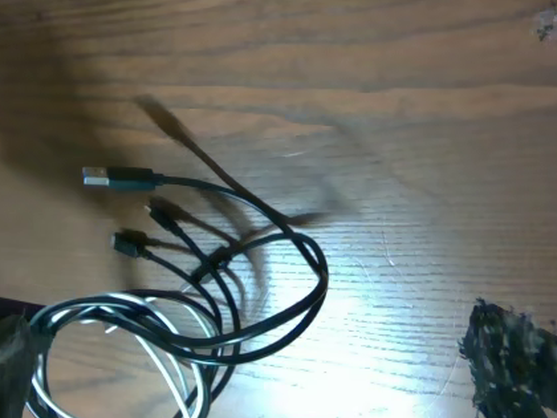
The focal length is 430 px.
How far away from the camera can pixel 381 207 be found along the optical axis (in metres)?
0.257

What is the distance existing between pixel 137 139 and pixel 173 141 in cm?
2.7

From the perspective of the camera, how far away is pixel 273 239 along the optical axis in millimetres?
277

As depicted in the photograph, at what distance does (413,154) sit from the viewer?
0.808 feet

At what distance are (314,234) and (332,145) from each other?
5.6 cm

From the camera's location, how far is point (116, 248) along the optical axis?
0.981 feet

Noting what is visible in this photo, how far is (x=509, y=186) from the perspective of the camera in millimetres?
240

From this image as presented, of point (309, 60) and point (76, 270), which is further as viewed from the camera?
point (76, 270)

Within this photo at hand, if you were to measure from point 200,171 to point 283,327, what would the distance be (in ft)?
0.380

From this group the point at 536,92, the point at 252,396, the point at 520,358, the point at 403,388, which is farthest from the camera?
the point at 252,396

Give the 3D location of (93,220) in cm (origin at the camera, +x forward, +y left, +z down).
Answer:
(30.5, 13.6, 0.9)

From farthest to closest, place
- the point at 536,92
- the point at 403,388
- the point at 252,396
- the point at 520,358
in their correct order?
the point at 252,396 > the point at 403,388 > the point at 536,92 > the point at 520,358

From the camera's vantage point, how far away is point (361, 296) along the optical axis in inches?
10.75

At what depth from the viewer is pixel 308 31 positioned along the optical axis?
0.795 ft

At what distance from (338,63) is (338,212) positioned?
0.086m

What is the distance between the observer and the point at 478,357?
9.3cm

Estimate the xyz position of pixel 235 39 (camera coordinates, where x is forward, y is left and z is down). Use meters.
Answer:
(0.252, 0.026, -0.101)

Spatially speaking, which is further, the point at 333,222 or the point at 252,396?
the point at 252,396

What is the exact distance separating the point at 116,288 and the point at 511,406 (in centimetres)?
28.5

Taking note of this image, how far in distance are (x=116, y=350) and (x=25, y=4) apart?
26.1 cm

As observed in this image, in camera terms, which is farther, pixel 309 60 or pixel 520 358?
pixel 309 60

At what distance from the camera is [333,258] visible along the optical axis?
0.271 meters

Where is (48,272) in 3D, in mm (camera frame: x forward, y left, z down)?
(326, 183, 51)
